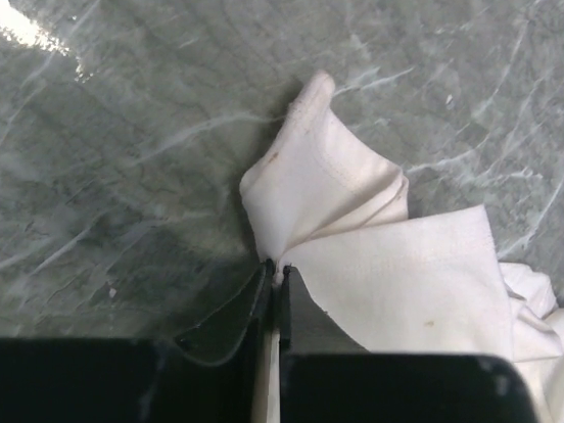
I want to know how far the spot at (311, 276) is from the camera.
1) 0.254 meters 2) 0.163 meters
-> 2
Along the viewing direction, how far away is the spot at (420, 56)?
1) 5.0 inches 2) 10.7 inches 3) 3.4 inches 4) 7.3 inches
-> 4
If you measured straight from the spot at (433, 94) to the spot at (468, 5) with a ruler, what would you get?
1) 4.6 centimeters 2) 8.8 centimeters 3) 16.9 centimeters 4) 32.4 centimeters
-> 1
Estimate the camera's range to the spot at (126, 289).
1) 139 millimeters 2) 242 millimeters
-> 1
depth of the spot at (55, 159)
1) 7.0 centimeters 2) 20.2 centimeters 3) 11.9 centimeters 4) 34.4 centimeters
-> 3
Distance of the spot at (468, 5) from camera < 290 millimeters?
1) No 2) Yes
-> 2
